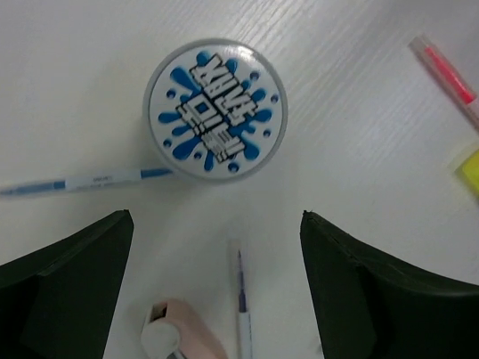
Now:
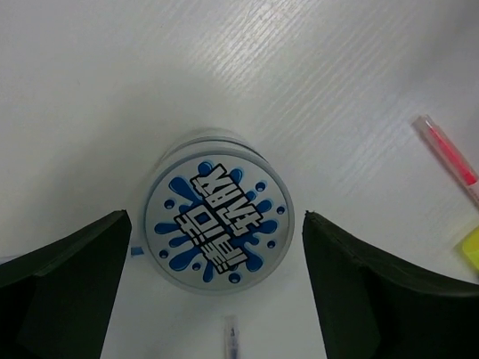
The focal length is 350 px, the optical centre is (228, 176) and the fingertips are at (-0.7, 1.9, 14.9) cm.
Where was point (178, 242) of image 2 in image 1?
[180, 131]
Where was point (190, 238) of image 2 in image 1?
[191, 127]
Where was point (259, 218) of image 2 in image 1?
[254, 107]
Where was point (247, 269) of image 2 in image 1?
[245, 158]
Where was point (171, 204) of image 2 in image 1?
[172, 94]
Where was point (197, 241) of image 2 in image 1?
[197, 131]
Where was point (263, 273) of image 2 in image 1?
[260, 162]
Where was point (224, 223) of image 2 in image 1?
[222, 112]
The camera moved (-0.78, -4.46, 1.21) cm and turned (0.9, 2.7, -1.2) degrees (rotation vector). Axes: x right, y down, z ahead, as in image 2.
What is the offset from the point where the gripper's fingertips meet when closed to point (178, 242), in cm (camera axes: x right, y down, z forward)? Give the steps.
In image 1: (180, 131)
Lens distortion: small
With the camera's turn undone = (180, 131) rotated by (-0.9, -2.7, 1.2) degrees = (164, 135)
Shift in y = 135 - 242 = -107 px
Pixels from centre = 135 - 176 = -41 px
Depth = (focal length * move down - pixels from centre * move ahead) / shift = (350 * (-4.46) - (-41) * 1.21) / (-107) = (-1561 - (-49.61)) / (-107) = -1511.39 / (-107) = 14.1 cm
Right of the camera = (x - centre x) * depth / focal length = (178 - 228) * 14.1 / 350 = -2.0 cm
Down from the camera = (y - centre y) * depth / focal length = (242 - 176) * 14.1 / 350 = 2.7 cm
Offset = (right, down, depth) - fingertips = (-2.0, 2.7, 14.1) - (-0.7, 1.9, 14.9) = (-1.3, 0.8, -0.8) cm
Between the fingers? yes
